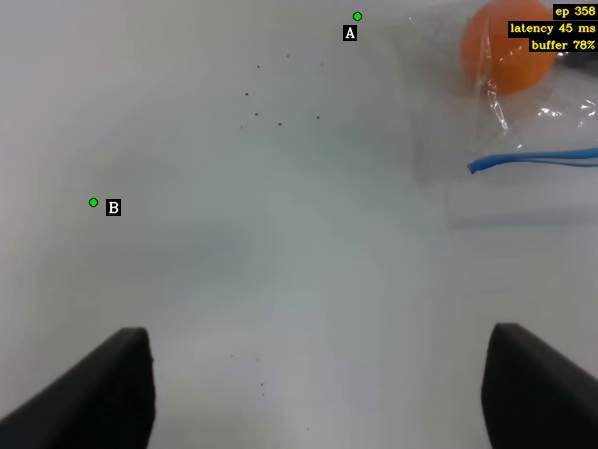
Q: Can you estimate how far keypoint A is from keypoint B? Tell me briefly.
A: Straight line: 32.3 cm.
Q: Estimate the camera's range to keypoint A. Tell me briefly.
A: 58.6 cm, roughly.
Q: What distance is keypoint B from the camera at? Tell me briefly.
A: 46.2 cm from the camera.
